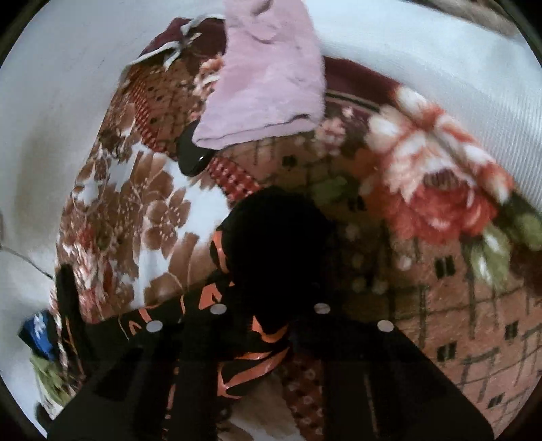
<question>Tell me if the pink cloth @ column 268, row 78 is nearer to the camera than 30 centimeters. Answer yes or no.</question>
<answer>yes</answer>
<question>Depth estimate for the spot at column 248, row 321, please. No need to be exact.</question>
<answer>roughly 8 centimeters</answer>
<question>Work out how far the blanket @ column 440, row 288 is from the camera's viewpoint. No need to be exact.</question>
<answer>roughly 8 centimeters</answer>
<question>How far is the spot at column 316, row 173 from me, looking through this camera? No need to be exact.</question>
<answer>roughly 15 centimeters</answer>
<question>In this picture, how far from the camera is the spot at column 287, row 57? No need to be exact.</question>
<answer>roughly 18 centimeters</answer>
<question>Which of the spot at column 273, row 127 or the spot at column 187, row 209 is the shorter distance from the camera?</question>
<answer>the spot at column 273, row 127</answer>
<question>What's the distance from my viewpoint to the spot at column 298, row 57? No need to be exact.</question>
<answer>roughly 17 centimeters</answer>
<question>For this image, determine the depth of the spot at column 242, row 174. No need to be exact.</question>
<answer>roughly 20 centimeters</answer>
